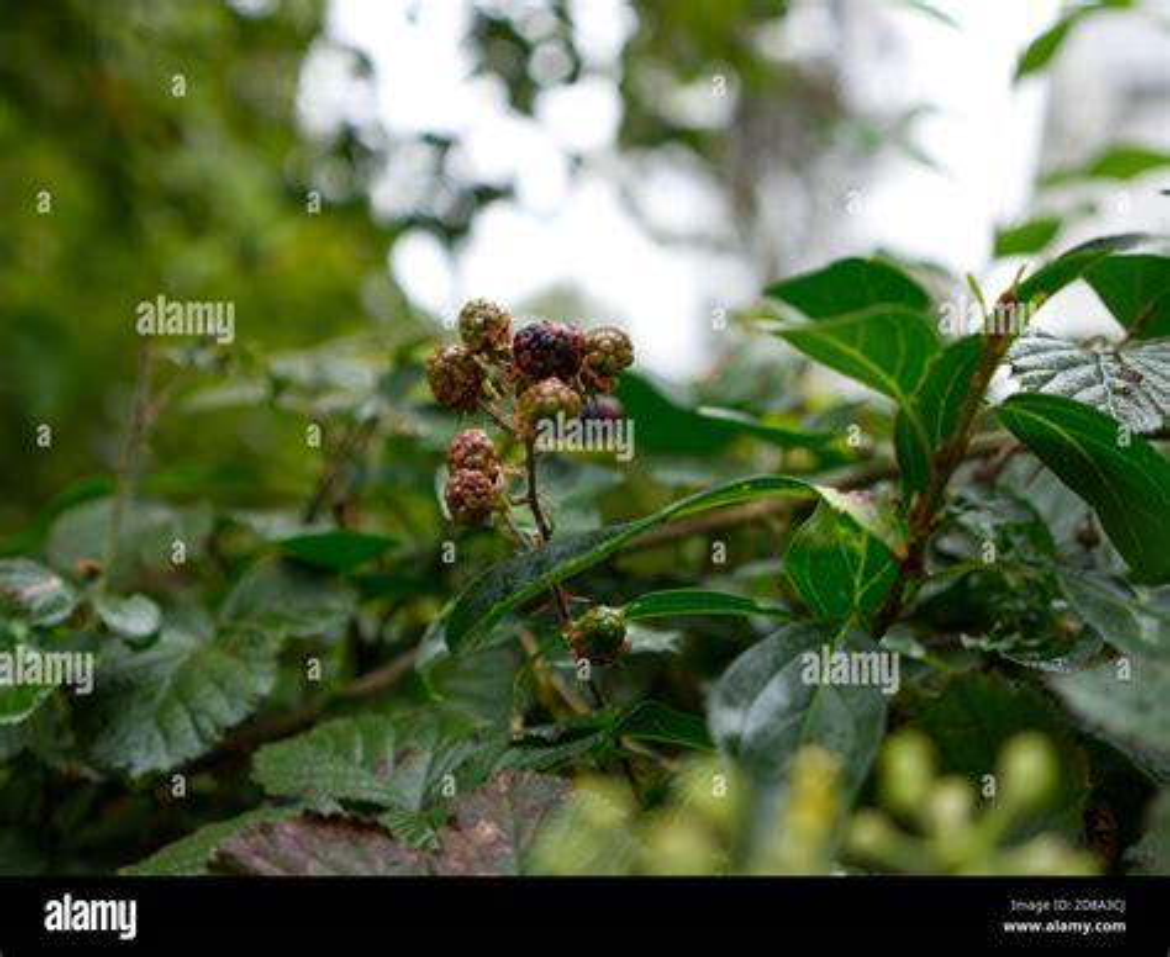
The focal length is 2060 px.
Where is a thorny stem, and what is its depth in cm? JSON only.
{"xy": [561, 593], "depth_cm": 40.8}
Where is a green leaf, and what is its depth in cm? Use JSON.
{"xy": [586, 556], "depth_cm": 37.6}
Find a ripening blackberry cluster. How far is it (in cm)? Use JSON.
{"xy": [519, 413], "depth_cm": 39.5}
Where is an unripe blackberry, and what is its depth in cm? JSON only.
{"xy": [549, 351], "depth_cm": 39.8}
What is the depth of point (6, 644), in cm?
46.3
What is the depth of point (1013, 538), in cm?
46.4
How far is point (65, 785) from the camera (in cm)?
49.2
